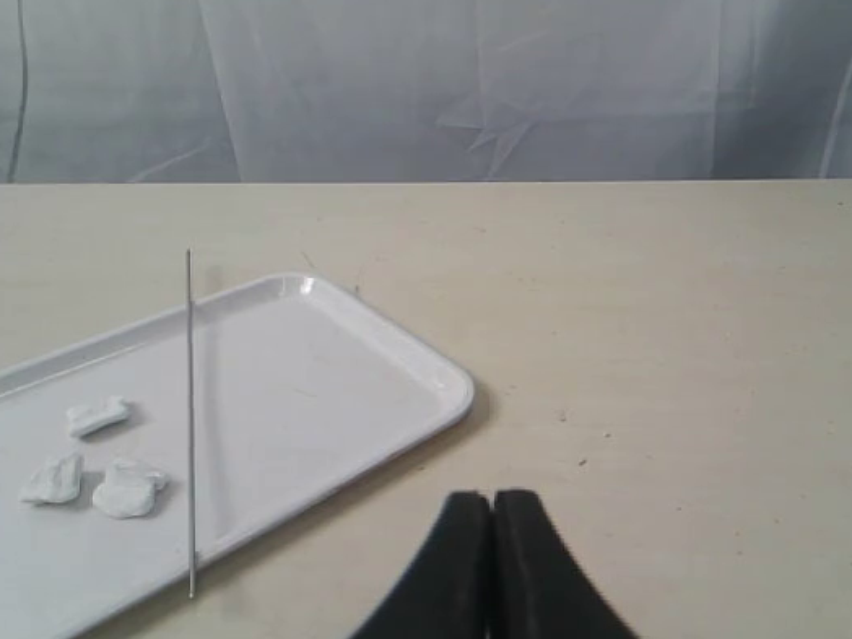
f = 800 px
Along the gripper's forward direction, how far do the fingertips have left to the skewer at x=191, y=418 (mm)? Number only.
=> 271
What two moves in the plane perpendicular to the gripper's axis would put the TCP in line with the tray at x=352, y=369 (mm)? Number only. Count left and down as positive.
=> (77, 102)
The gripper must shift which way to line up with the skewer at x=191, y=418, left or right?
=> left
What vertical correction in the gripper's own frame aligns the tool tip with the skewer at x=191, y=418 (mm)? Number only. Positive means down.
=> 111
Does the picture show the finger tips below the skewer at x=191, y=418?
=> yes
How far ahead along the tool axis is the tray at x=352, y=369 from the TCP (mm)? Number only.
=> 312
